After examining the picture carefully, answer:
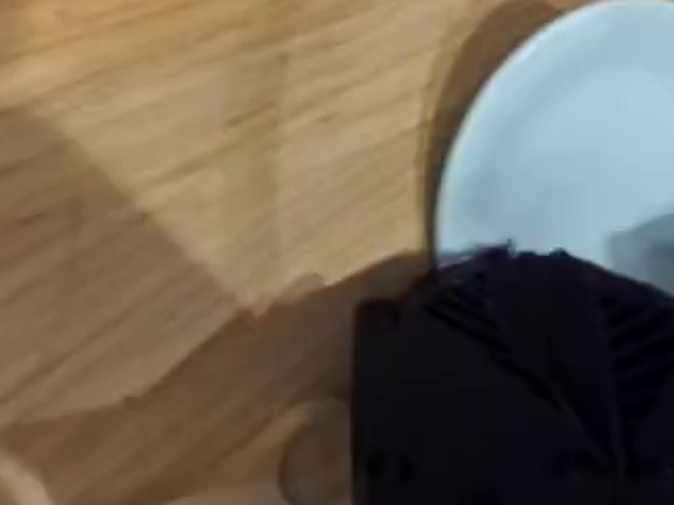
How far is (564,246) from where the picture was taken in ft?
0.667

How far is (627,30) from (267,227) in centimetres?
10.9

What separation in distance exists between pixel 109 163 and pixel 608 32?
5.16 inches

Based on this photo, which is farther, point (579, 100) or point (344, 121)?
point (579, 100)

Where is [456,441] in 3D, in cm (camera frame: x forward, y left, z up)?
(13.4, -2.1, -3.3)

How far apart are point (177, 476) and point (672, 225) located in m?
0.148

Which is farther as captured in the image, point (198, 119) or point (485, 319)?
point (485, 319)

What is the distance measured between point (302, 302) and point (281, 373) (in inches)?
0.63

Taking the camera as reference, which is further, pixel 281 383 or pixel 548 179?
pixel 548 179

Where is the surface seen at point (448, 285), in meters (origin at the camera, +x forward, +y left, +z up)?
(0.173, -0.025, -0.007)

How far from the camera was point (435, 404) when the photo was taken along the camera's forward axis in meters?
0.141

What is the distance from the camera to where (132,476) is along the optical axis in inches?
5.69

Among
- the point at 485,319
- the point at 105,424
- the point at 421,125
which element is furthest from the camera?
the point at 421,125

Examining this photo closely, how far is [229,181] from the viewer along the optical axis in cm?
15.2

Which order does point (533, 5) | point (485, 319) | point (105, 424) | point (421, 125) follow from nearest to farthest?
1. point (105, 424)
2. point (485, 319)
3. point (421, 125)
4. point (533, 5)

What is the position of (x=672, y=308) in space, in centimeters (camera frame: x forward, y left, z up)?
(16.9, -7.5, -1.2)

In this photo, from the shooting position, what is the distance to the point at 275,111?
15.9 centimetres

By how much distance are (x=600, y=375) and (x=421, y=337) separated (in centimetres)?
3.6

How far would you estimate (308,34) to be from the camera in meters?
0.163

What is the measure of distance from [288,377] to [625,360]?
0.071 meters

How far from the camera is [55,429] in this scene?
0.435 feet

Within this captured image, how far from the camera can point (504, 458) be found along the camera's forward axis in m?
0.131

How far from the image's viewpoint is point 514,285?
0.175 meters
